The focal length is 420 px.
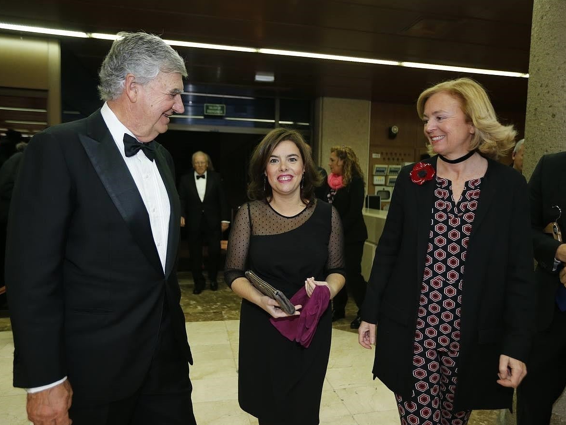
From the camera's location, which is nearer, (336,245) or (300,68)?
(336,245)

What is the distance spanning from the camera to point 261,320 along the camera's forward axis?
1.93 meters

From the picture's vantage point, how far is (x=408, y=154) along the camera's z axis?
8853 millimetres

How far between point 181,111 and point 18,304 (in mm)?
791

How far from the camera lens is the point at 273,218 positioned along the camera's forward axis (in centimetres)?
200

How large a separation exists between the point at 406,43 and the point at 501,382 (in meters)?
4.31

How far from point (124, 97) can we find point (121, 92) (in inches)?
0.8

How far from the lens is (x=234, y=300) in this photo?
5.55 metres

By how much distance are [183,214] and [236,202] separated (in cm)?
275

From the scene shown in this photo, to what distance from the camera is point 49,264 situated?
1206 mm

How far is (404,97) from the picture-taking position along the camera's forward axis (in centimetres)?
800

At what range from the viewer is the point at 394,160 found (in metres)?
8.71

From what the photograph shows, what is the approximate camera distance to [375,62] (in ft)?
18.7

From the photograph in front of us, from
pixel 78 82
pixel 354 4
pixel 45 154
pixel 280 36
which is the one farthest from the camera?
pixel 78 82

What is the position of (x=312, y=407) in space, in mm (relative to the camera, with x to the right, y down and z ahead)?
(134, 891, 1901)

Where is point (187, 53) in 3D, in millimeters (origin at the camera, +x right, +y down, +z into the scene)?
(-1241, -2060, 5410)

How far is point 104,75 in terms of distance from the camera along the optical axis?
1.43m

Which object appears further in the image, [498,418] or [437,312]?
[498,418]

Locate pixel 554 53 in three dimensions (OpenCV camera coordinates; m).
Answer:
(1.45, -0.85, 2.22)

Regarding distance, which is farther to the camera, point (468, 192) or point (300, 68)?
point (300, 68)

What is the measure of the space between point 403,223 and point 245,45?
4057mm

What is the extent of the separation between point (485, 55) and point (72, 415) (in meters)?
5.82

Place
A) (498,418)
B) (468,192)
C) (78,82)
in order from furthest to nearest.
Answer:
1. (78,82)
2. (498,418)
3. (468,192)
